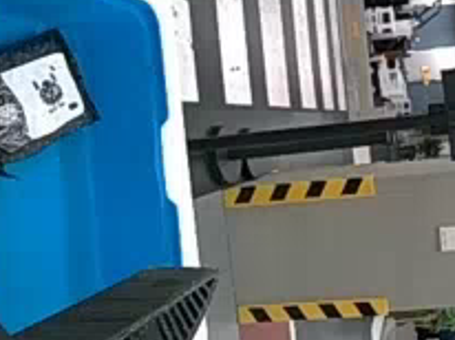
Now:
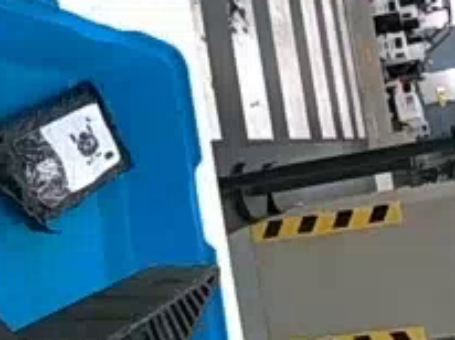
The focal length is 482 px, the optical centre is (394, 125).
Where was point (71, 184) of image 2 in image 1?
[32, 131]
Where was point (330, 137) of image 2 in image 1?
[310, 107]
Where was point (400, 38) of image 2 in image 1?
[389, 13]
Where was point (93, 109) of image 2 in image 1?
[59, 58]
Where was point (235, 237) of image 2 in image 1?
[206, 200]
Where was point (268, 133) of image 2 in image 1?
[246, 99]
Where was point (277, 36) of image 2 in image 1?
[262, 1]
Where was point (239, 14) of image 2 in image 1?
out of view
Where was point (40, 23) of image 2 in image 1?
out of view
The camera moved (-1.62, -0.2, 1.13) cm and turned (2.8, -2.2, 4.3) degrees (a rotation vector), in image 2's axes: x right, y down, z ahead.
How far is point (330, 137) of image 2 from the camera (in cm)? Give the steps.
Match in image 1: (310, 107)
Lens distortion: small
Without the rotation = (310, 107) rotated by (-2.8, 2.2, -4.3) degrees = (329, 136)
Shift in x = 329 − 330 = -1 px, too small to triangulate
Depth ≈ 454.8 cm
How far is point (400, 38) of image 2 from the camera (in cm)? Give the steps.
Match in image 1: (389, 13)
Lens distortion: small
Without the rotation = (389, 13) rotated by (-2.8, 2.2, -4.3) degrees = (400, 38)
Shift in x = 400 − 400 = 0 px, too small to triangulate
Depth ≈ 960.4 cm
